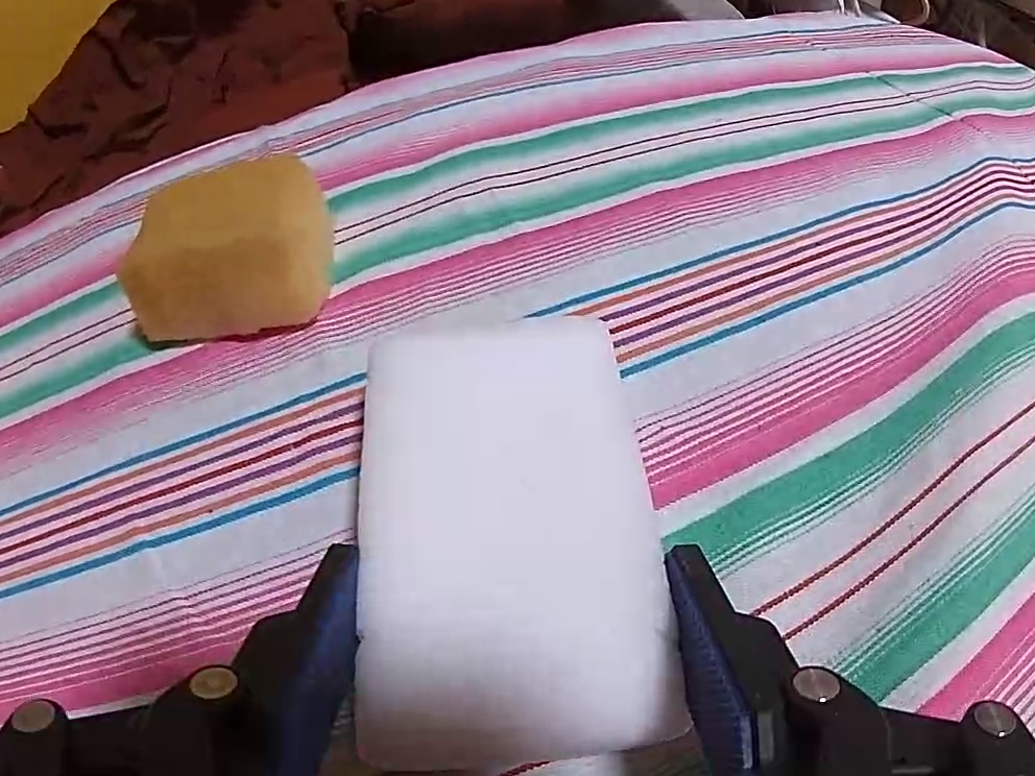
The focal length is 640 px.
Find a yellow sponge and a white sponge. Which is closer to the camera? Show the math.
Yellow sponge: at (227, 250), depth ~ 17.0 cm
White sponge: at (511, 536), depth ~ 11.5 cm
Compare the depths: 11.5 < 17.0
Closer: white sponge
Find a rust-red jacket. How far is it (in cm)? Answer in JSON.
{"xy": [264, 14], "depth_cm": 61.2}
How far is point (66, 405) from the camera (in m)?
0.18
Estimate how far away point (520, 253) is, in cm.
20.2
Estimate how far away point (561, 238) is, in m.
0.20
